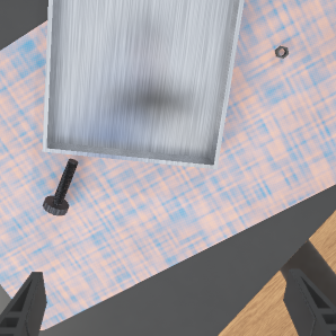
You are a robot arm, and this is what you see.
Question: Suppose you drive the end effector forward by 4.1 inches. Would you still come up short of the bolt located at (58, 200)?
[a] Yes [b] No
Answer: a

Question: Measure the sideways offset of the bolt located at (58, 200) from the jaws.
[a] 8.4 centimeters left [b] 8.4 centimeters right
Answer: a

